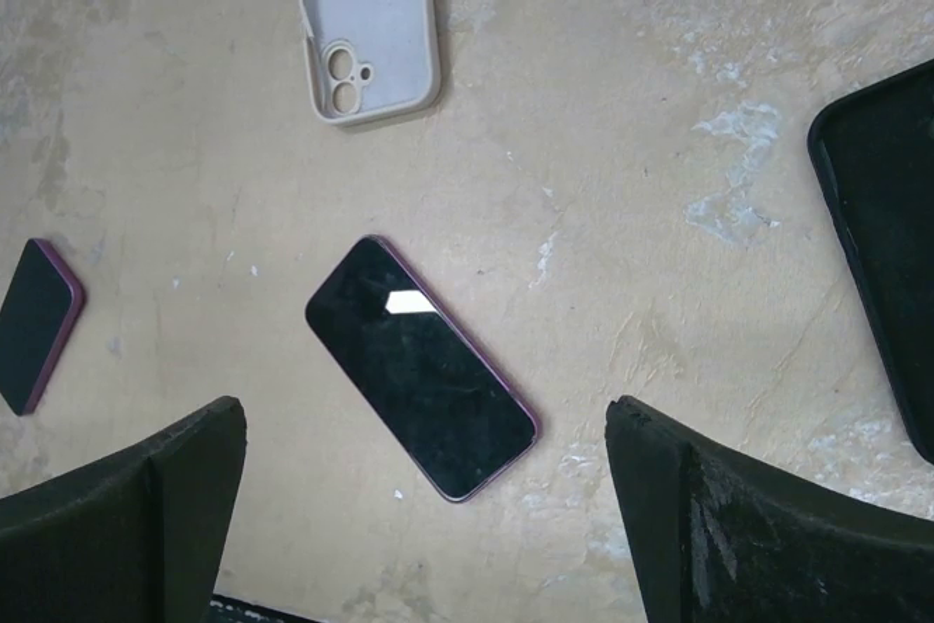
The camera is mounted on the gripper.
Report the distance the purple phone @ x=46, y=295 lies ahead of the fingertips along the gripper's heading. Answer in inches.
About 9.4 in along the axis.
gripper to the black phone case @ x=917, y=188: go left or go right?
For the black phone case @ x=917, y=188, it's right.
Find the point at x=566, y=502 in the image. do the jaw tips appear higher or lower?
In the image, the jaw tips appear higher than the point at x=566, y=502.
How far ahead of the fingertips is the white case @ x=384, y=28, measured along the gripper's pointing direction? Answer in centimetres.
Looks like 25.1 cm.
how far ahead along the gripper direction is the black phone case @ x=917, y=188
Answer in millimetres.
About 107 mm along the axis.
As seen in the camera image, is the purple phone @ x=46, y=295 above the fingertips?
Yes.
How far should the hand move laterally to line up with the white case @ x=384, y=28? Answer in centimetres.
Just about 2.3 cm left.
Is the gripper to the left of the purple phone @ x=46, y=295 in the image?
no
